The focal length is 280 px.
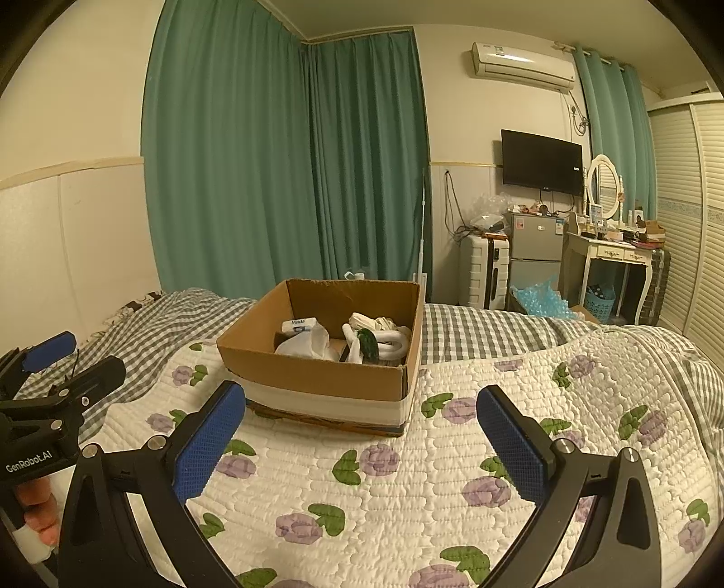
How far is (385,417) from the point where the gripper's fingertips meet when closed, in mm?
160

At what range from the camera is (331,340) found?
44.2 centimetres

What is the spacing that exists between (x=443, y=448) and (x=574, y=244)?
2.00 meters

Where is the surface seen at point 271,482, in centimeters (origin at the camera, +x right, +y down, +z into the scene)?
(-9.4, 18.9, 23.9)

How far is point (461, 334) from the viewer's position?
0.43 meters

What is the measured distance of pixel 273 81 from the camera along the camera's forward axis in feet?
4.20

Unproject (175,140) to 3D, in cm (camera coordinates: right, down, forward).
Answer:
(-69.9, -61.5, 74.2)

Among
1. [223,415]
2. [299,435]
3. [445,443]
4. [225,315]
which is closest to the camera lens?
[223,415]

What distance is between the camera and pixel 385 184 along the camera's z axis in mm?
1945

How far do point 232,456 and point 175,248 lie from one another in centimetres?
88.6

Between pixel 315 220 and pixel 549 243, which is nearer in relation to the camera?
pixel 549 243

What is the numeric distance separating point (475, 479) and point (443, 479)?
31 mm

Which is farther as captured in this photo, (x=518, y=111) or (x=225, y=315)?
(x=518, y=111)

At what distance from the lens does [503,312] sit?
19.01 inches

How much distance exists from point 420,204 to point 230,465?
2.04 metres

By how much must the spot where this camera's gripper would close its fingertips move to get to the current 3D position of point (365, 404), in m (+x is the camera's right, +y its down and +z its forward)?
(0.004, 0.062, 0.131)

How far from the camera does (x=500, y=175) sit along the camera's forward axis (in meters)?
1.68

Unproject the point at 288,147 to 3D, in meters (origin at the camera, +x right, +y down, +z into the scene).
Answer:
(-0.473, -1.023, 1.577)

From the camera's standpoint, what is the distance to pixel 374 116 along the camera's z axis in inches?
70.08

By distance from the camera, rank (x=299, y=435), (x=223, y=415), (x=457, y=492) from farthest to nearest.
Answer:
1. (x=299, y=435)
2. (x=457, y=492)
3. (x=223, y=415)

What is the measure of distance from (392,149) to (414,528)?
217.5cm

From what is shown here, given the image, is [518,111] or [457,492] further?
[518,111]

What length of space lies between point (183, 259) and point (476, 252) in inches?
61.06

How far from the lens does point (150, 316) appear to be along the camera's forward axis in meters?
0.59

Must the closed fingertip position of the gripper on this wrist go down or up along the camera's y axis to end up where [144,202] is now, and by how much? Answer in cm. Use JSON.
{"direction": "up", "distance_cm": 35.0}

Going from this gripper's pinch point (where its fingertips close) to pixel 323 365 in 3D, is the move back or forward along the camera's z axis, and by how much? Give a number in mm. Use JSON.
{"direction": "forward", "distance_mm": 116}

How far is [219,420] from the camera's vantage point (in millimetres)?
81
